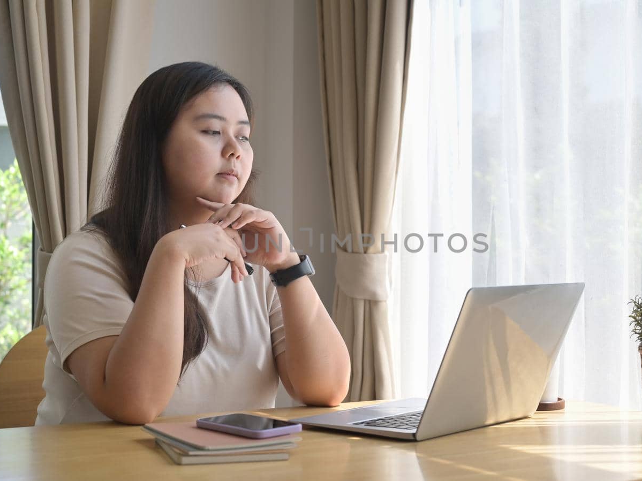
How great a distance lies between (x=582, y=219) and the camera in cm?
199

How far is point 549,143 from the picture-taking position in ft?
6.86

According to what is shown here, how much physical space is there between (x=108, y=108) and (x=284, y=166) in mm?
734

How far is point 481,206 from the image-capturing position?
2.31 metres

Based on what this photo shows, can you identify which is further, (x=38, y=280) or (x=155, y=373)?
(x=38, y=280)

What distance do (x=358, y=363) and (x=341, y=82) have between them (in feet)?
3.25

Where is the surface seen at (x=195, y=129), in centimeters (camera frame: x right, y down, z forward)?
(-25, -22, 162)

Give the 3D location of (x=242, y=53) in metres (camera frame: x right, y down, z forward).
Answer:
(-0.32, -0.76, 3.22)

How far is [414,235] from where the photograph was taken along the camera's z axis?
2620 mm

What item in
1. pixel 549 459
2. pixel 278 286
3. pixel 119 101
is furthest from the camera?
pixel 119 101

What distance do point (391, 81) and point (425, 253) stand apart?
58cm

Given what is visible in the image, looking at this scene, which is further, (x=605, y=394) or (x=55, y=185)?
(x=55, y=185)

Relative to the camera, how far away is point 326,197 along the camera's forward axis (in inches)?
123

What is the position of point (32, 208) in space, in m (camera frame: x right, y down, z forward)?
(-0.94, -0.10, 2.63)

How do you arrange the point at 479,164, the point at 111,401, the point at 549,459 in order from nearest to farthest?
the point at 549,459
the point at 111,401
the point at 479,164

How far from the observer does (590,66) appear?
6.50 feet

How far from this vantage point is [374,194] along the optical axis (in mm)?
2656

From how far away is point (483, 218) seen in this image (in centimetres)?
230

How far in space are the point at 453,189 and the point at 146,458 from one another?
1.62 metres

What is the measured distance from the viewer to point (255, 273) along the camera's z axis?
5.70 feet

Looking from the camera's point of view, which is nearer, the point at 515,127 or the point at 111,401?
the point at 111,401

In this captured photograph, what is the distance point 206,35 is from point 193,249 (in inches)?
77.2

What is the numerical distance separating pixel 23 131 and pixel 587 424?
6.78 feet
